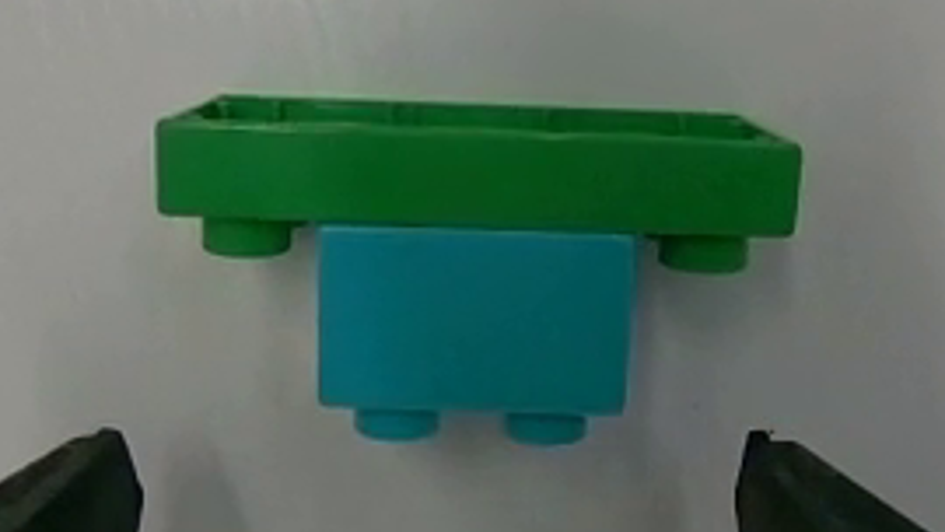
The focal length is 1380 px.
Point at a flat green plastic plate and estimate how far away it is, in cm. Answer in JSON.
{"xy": [474, 159], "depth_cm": 13.6}
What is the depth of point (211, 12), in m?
0.161
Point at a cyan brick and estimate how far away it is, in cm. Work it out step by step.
Location: (467, 323)
Edge pixels: (321, 332), (632, 339)
Size in pixels = sqrt((632 - 321)**2 + (339 - 332)**2) = 311 px
Real size ~ 3.2 cm
Distance from the camera = focal length * real size / size in pixels = 1380 * 3.2 / 311 = 14.2 cm
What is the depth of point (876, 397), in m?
0.173
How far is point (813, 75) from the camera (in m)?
0.163
